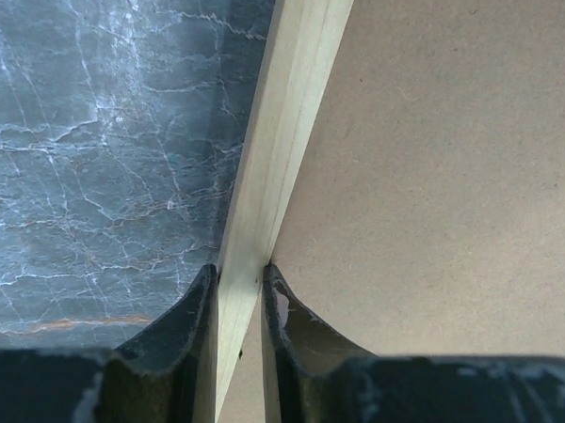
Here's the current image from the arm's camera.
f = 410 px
Forward gap along the tool axis between gripper tips and the wooden strip at (310, 17)? Give it in millimetres. Roughly is fine.
approx. 17 millimetres
Where does the wooden strip at (310, 17) sit laterally compared with the fingertips? Give it in millimetres. Roughly is fine.
right by 17 millimetres
